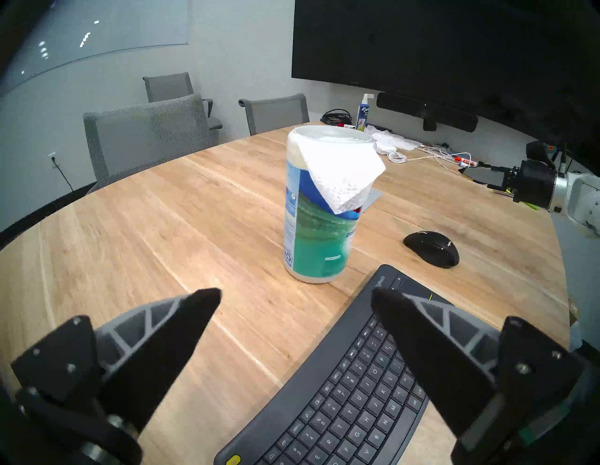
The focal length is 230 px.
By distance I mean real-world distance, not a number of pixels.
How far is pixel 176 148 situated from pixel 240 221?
601 mm

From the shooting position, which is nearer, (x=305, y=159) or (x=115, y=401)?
(x=115, y=401)

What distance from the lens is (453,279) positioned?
0.380m

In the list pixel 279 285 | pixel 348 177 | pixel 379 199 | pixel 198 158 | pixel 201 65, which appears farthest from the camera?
pixel 201 65

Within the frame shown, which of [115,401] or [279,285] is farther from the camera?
[279,285]

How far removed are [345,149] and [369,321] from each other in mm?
215

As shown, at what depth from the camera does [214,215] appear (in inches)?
19.11

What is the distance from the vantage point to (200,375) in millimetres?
240

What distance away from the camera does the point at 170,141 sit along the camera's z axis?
83.1 cm

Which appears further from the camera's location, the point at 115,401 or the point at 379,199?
the point at 379,199

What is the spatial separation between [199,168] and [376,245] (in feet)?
1.813

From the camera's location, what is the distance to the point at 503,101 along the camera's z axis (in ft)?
2.394

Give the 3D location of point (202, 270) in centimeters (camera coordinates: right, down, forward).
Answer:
(-15.6, 6.5, 36.3)

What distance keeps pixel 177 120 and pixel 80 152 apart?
1.649m

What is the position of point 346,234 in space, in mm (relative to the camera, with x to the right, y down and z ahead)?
(64, 4, 301)

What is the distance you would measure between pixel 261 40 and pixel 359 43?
0.849m

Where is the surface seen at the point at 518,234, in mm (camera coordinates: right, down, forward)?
(581, 9, 509)

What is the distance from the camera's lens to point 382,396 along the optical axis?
0.719ft

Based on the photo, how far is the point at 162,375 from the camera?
6.6 cm

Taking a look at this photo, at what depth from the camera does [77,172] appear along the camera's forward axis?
5.433 ft

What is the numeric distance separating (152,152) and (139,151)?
0.047 m

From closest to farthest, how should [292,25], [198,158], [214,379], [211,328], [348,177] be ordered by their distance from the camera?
[348,177], [214,379], [211,328], [198,158], [292,25]

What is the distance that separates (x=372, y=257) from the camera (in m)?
0.414
